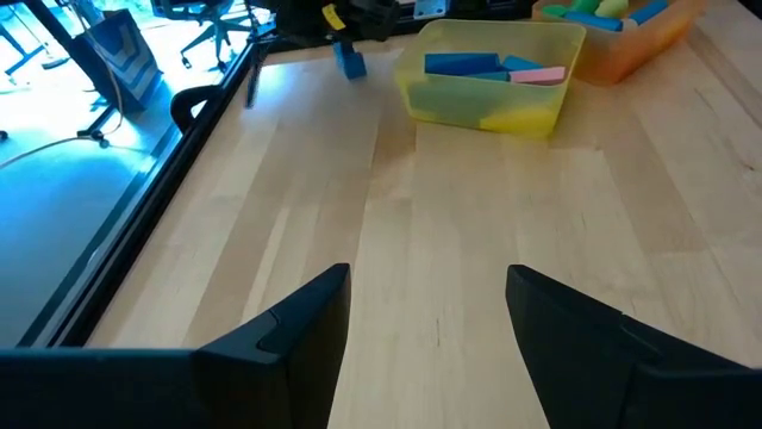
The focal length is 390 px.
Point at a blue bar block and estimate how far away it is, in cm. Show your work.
Pixel: (456, 64)
Edge pixels: (425, 64), (499, 64)
Apparent span = 499 − 425 = 74 px
Physical span ≈ 8.4 cm
Distance from the camera = focal length × physical span ÷ apparent span = 390 × 8.4 ÷ 74 = 44.3 cm
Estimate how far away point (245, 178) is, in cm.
45.1
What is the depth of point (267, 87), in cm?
58.1
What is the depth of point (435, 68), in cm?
45.0
